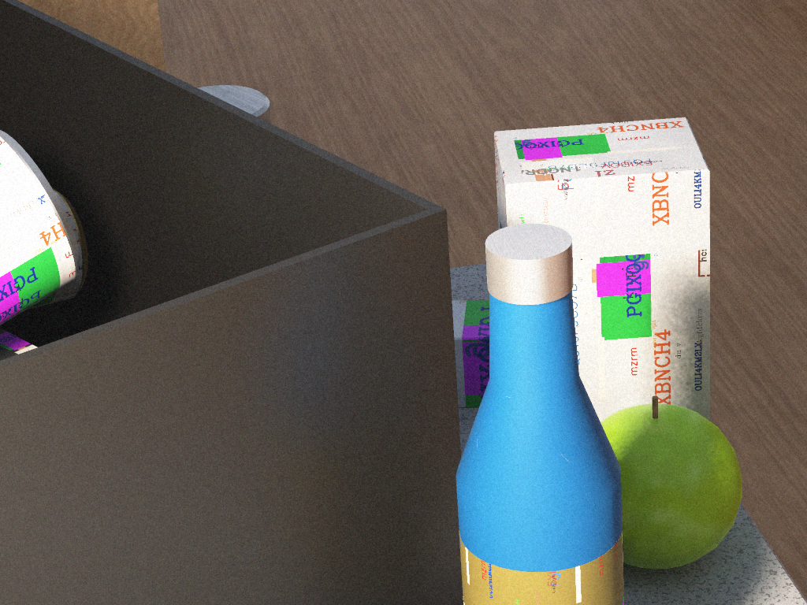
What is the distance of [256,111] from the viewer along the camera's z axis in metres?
1.14

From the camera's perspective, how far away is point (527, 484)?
0.76 m

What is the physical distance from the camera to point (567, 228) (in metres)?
0.96

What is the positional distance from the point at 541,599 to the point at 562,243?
13.1cm

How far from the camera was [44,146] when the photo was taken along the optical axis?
1.08 metres

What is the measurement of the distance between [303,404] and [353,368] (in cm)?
2.4

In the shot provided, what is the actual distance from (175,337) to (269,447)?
65mm

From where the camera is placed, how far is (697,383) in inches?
39.42

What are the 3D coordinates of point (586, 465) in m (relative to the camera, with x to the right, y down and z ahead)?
(0.065, 0.057, 0.766)

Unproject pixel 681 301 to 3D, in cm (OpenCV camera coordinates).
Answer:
(12.6, -0.1, 98.2)

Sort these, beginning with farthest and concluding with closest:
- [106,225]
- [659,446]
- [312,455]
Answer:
1. [106,225]
2. [659,446]
3. [312,455]

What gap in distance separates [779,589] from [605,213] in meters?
0.18

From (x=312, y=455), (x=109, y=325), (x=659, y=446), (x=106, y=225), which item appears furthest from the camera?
(x=106, y=225)

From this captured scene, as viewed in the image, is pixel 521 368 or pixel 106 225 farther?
pixel 106 225

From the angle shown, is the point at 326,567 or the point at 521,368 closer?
the point at 521,368

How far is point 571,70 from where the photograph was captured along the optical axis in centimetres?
337.1

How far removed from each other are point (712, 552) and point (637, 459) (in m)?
0.07

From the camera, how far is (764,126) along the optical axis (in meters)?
3.12

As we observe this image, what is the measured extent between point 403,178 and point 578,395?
2.27m

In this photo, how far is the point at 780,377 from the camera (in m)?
2.44

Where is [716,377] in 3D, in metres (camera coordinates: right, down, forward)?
(0.354, 0.085, 2.455)

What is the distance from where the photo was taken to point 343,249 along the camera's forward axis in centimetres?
78.1

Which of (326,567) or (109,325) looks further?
(326,567)
